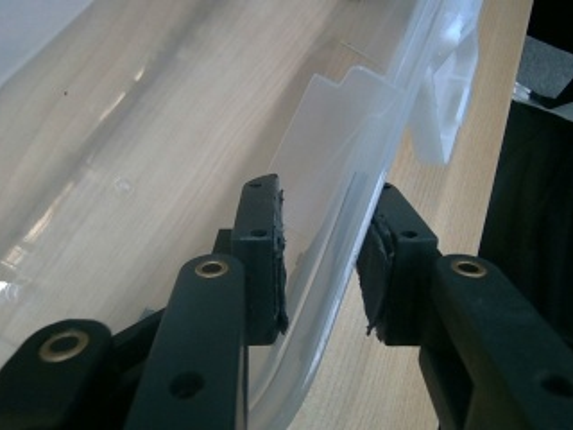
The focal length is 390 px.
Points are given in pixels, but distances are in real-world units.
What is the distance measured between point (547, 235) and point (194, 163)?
0.748ft

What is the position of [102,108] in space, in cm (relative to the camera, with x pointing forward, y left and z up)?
(17.9, 8.5, 4.9)

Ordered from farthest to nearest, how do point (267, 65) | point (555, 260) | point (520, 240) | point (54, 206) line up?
point (520, 240) → point (555, 260) → point (267, 65) → point (54, 206)

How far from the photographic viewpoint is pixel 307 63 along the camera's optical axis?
8.61 inches

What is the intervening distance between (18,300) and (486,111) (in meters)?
0.265

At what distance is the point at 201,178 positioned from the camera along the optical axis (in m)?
0.180

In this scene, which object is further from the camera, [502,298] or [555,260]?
[555,260]

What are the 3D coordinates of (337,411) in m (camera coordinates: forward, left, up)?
(0.162, -0.021, -0.082)

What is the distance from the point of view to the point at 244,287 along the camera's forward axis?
0.222 ft

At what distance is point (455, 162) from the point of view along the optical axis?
22.3 cm

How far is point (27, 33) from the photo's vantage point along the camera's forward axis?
0.599ft

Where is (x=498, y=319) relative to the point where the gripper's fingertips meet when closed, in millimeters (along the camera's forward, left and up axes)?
(-48, -28, -21)

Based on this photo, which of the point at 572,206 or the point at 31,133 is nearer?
the point at 31,133

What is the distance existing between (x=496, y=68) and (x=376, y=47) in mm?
90

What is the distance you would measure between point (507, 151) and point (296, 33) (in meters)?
0.208

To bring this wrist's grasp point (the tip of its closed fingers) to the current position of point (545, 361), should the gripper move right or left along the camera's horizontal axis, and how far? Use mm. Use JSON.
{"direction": "right", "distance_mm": 29}

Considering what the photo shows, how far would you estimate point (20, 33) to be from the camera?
18.2cm

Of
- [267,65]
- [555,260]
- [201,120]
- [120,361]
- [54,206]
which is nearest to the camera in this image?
[120,361]

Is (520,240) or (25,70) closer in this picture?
(25,70)

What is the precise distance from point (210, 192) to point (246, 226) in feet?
0.331

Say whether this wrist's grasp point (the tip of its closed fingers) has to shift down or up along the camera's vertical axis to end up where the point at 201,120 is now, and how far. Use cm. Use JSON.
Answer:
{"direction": "up", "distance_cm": 4.1}

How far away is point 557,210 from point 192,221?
24.2cm

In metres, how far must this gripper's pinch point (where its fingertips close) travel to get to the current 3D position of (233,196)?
0.079

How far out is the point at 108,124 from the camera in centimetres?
17.7

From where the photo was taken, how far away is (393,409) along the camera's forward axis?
16.8 centimetres

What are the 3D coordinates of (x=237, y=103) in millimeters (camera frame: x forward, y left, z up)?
(198, 25, 57)

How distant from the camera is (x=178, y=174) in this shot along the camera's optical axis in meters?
0.177
